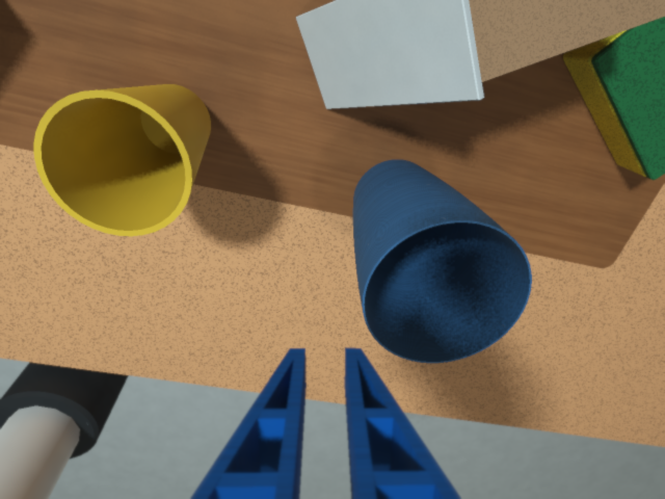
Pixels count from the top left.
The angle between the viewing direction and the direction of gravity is 28 deg.
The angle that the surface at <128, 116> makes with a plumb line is 6 deg.
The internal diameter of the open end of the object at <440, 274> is 8.1 centimetres.
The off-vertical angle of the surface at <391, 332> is 2 deg.
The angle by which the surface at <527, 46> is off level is 0 deg.
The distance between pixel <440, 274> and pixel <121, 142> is 21.5 centimetres.
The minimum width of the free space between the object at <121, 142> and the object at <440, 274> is 8.9 centimetres.
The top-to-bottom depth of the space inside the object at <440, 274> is 12.9 centimetres.
